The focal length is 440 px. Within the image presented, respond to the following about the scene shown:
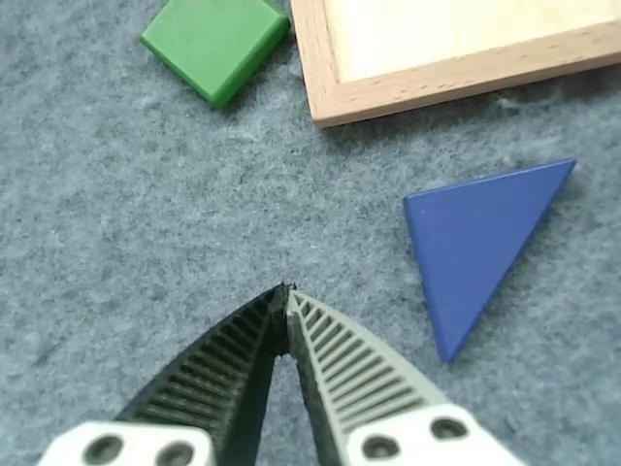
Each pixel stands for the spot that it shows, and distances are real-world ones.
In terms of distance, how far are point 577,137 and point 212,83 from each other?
0.107m

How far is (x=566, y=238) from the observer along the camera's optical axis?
123 millimetres

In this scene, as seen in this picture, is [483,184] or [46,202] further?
[46,202]

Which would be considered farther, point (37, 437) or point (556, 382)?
point (37, 437)

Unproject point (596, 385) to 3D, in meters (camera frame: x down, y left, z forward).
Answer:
(0.041, -0.077, 0.119)

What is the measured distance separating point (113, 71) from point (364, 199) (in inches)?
3.81

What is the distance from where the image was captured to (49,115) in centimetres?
15.3

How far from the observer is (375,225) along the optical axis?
0.132 m

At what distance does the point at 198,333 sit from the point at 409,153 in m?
0.086

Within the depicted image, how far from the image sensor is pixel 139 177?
0.146m

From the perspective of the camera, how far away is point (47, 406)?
0.479ft

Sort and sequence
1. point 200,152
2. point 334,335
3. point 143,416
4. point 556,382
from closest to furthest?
point 143,416, point 334,335, point 556,382, point 200,152

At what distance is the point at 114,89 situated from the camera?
0.150 meters

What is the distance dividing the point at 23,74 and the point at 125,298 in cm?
9.0

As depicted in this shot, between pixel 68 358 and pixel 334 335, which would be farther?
pixel 68 358

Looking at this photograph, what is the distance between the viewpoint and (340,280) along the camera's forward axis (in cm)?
13.2

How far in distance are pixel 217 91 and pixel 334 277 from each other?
6.7cm

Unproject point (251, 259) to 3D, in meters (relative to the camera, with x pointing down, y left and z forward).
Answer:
(0.008, 0.019, 0.137)

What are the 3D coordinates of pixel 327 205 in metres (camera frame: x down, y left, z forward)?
(-0.009, -0.005, 0.135)

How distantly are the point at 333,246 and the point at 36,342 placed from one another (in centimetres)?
10.6

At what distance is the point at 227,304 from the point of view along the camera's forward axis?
0.138 m

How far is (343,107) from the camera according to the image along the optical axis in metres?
0.127

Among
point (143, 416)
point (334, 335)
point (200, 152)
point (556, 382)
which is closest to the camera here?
point (143, 416)
